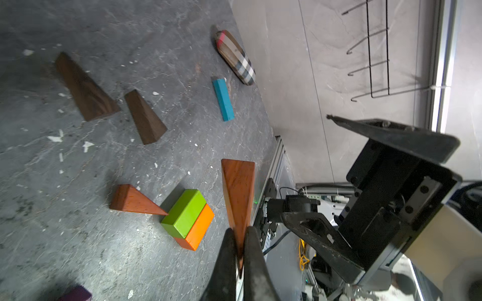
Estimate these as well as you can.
Q: Estimate depth: the green brick @ <178, 223>. [millimeters] Just the number.
A: 227
Q: Does the green brick @ <178, 223> stretch wider than 20 mm?
A: Yes
